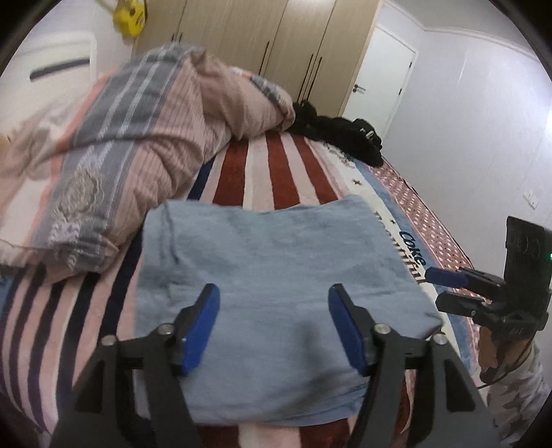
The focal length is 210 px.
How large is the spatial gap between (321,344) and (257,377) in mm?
46

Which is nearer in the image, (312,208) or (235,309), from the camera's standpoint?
(235,309)

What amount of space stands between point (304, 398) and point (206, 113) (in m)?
0.662

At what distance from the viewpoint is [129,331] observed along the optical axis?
0.221 meters

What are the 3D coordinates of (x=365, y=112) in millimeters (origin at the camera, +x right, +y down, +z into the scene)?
(1228, -1621, 2338)

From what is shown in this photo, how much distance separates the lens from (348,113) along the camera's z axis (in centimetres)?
234.6

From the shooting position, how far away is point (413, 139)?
208.3 cm

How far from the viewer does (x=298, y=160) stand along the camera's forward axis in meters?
0.772

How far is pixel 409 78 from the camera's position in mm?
1892

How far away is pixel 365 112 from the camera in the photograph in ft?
7.656

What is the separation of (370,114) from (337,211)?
2.931m

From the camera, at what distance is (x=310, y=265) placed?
0.180m

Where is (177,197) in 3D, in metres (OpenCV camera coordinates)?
(-0.233, -0.084, 0.470)

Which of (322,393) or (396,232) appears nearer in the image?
(322,393)

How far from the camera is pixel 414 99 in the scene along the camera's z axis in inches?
75.71

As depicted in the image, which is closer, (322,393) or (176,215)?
(322,393)

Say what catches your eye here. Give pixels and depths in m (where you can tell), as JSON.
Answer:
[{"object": "wardrobe", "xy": [276, 41]}, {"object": "pants", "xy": [276, 293], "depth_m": 0.152}, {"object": "dark garment", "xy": [345, 134], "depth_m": 0.965}, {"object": "striped blanket", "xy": [276, 165], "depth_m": 0.698}]

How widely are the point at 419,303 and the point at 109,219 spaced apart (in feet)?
1.320
